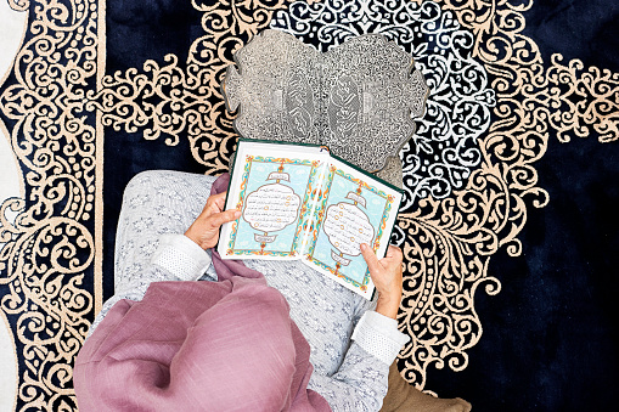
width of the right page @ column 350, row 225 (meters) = 0.15
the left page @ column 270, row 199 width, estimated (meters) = 0.16
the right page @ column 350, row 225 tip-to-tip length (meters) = 0.21
